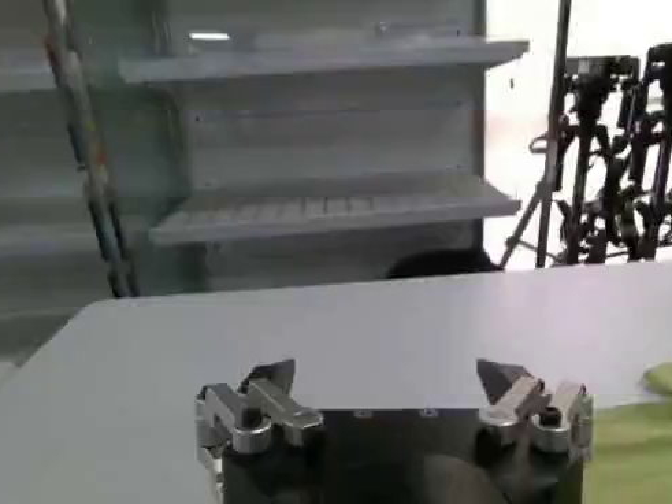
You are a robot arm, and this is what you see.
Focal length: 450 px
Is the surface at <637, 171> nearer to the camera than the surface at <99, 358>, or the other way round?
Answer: the surface at <99, 358>
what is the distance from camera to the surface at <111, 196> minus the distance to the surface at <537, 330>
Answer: around 51.1 centimetres
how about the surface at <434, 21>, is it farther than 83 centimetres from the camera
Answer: yes
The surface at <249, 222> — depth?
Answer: around 110.3 centimetres
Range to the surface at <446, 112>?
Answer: around 135.8 centimetres
